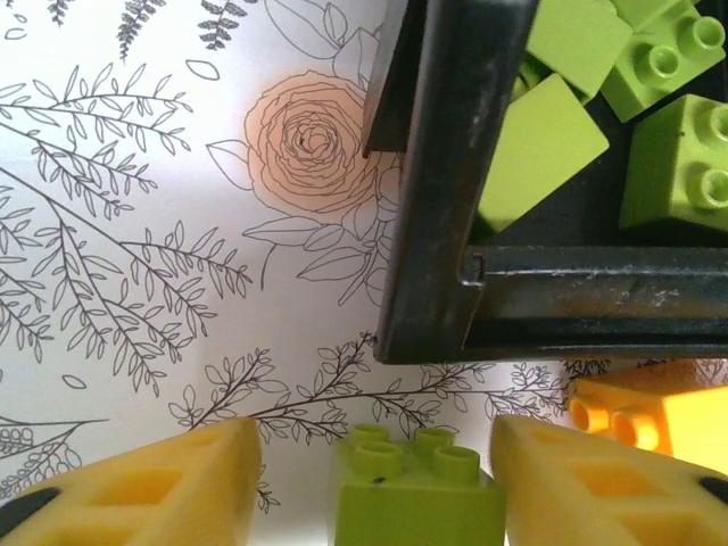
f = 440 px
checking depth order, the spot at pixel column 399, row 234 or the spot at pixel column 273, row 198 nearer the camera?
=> The spot at pixel column 399, row 234.
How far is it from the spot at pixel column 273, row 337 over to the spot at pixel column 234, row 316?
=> 1.1 cm.
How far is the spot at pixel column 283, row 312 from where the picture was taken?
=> 11.2 cm.
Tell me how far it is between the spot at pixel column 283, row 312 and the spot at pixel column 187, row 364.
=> 2.6 cm.
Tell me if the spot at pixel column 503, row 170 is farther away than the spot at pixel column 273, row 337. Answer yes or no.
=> No.
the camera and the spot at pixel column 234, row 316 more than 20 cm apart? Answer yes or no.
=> No.
